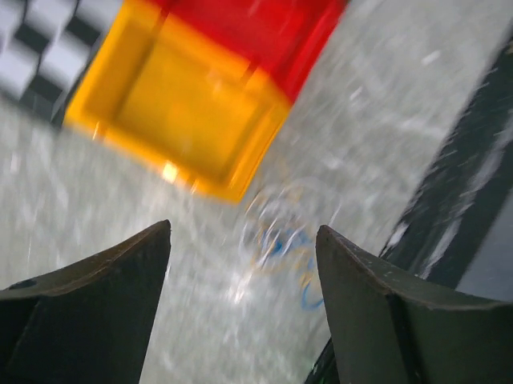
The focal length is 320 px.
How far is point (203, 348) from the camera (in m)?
0.392
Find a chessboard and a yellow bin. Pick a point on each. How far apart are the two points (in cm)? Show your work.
Chessboard: pixel (50, 38), depth ≈ 31.5 cm
Yellow bin: pixel (164, 94), depth ≈ 35.2 cm
Difference in the image plane ≈ 11.5 cm
Depth difference = 35.2 - 31.5 = 3.7 cm
Total distance = √(difference in the image plane² + depth difference²) = √(11.5² + 3.7²) = 12.1 cm
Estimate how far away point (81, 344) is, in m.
0.074
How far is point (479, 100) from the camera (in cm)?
39.6
